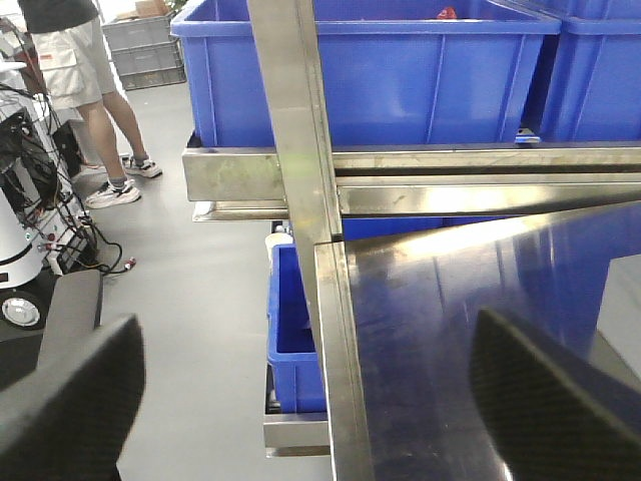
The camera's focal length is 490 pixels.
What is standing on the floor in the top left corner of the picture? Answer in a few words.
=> A person in shorts and sneakers
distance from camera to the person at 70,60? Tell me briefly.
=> About 214.8 centimetres.
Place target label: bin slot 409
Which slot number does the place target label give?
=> The label gives bin slot 409.
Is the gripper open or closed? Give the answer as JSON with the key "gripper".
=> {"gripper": "open"}
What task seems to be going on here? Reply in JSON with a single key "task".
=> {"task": "unclear, perhaps handling items at a metal table with plastic bins"}
